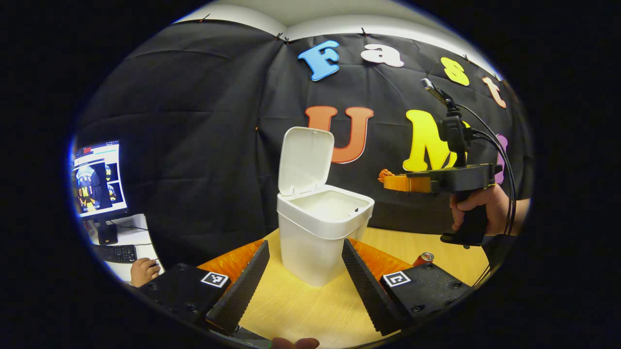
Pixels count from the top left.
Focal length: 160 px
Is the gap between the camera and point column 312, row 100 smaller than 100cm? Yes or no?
Yes
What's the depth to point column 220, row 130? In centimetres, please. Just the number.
61.3
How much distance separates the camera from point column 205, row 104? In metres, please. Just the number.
0.511
